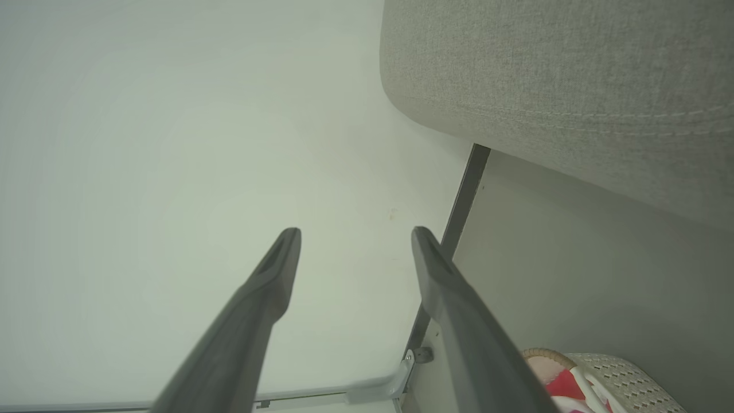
I want to know how far point 139,175 is from the camera.
516 millimeters.

From where this photo was taken, how far away is point 586,120?
152 millimeters.

What's the camera depth reading for point 635,297?
380 millimeters.

How much distance separates the camera from point 632,248?
387 millimeters.

Would you say point 502,245 lies more than 1500 millimeters from where the camera is? Reply YES or NO.
NO.

Where along the depth axis is point 648,384, counting from the camera?
340 millimeters.

What's the distance from my viewpoint to point 92,23?
397 millimeters.

what's the real distance point 92,23 to point 139,175
246 millimeters.

